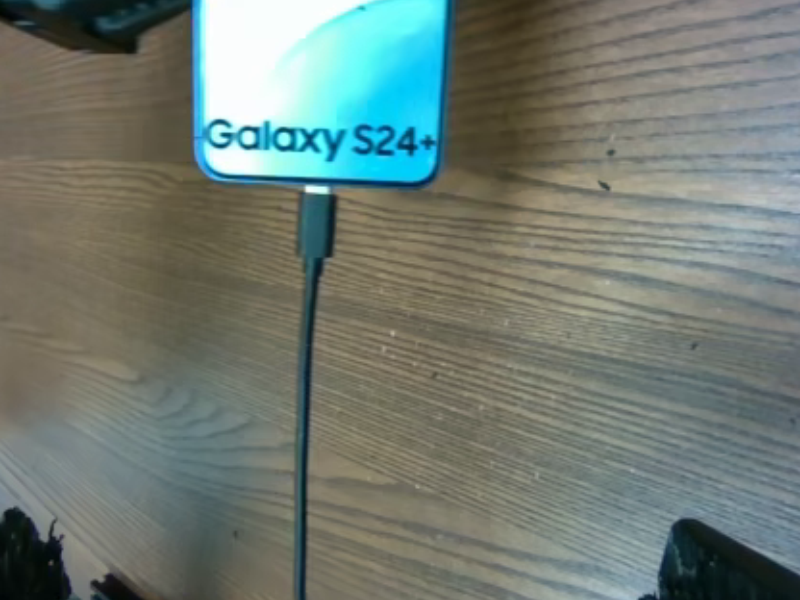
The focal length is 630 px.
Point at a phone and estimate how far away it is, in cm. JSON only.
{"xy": [322, 47], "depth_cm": 17.8}
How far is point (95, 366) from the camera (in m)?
0.531
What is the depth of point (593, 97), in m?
0.244
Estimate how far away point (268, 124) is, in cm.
18.4
